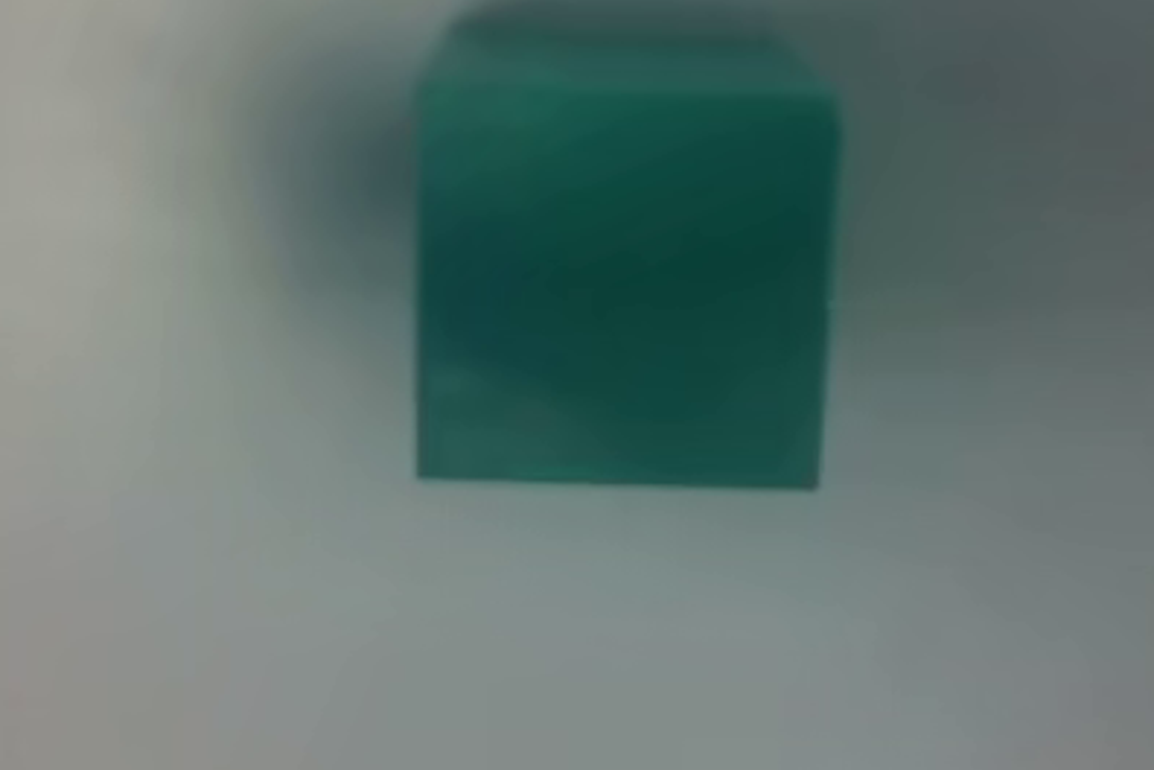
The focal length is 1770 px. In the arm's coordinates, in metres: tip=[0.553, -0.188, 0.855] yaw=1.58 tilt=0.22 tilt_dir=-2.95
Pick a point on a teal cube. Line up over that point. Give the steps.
Teal cube: at (625, 266)
Where the gripper would land: (604, 458)
Gap right in the picture ≈ 0.002 m
Gap up in the picture ≈ 0.020 m
Picture right, in the arm's axes = (cos(yaw), sin(yaw)) = (cos(1.58), sin(1.58)) = (-0.009, 1.000)
Picture up, in the arm's axes = (-sin(yaw), cos(yaw)) = (-1.000, -0.009)
Move = gap right × picture right + gap up × picture up = 0.002 × (-0.009, 1.000) + 0.020 × (-1.000, -0.009) = (-0.020, 0.002) m
New position = tip + move = (0.553, -0.188) + (-0.020, 0.002) = (0.533, -0.186) m
Length of the move = √((-0.020)² + 0.002²) = 0.02010 m
Lined up to begin with (within 0.02 m)? 0.02010 ≥ 0.02, so no
